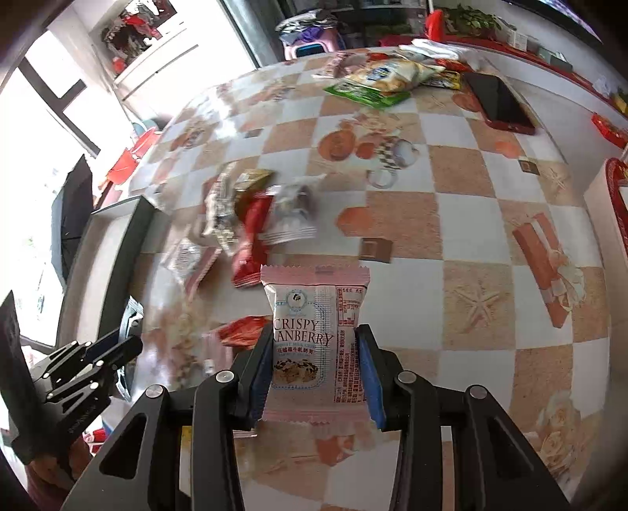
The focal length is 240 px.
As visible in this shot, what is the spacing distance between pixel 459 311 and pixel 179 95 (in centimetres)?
228.9

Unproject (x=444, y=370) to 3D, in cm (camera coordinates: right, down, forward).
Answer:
(8.7, 7.0, 13.7)

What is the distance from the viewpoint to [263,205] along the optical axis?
20.8 cm

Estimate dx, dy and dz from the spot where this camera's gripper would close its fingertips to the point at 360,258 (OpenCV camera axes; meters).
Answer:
(0.033, -0.044, 0.056)

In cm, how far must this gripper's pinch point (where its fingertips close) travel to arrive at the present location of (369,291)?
6.2

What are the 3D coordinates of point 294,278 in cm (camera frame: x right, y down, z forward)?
(-1.0, 0.5, 11.4)

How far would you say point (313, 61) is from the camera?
373 millimetres

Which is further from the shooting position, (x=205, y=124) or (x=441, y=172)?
(x=205, y=124)

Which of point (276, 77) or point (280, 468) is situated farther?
point (276, 77)

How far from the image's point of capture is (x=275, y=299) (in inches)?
4.35

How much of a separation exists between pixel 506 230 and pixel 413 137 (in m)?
0.138

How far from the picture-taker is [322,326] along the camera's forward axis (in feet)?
0.350

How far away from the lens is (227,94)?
40.8 centimetres

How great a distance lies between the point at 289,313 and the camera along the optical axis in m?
0.108

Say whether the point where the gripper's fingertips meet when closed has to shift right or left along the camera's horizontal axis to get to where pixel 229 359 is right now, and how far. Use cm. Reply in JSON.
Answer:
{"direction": "left", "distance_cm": 6.9}

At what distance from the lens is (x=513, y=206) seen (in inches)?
6.35

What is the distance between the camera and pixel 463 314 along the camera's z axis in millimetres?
147

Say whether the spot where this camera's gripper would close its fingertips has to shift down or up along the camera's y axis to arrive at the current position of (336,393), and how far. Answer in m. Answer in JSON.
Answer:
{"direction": "down", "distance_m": 0.021}

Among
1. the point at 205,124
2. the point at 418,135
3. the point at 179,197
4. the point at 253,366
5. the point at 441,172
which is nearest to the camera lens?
the point at 253,366

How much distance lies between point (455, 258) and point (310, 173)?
160 mm

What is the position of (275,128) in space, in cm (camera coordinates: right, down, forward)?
(-5.5, -18.9, 28.6)

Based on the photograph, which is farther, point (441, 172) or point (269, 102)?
point (269, 102)

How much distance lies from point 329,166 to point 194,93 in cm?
202.2

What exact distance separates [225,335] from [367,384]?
130 millimetres

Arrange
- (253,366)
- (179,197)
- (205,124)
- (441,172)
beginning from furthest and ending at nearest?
(205,124) > (179,197) > (441,172) > (253,366)

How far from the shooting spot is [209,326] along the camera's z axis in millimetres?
199

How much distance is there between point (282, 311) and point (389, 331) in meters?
0.087
